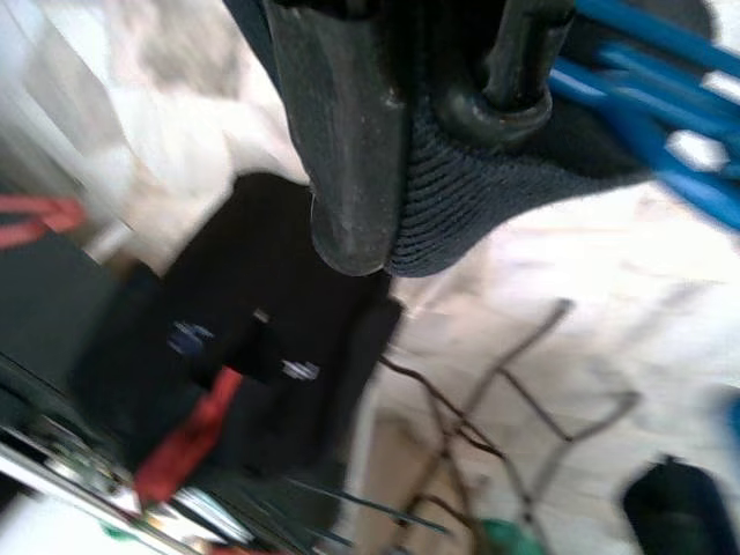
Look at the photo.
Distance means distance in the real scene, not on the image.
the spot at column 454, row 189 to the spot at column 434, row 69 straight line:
0.02 meters
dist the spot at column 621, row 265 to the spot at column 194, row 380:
0.90 meters
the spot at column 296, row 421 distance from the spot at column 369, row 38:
0.59 meters
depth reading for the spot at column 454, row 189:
0.08 meters
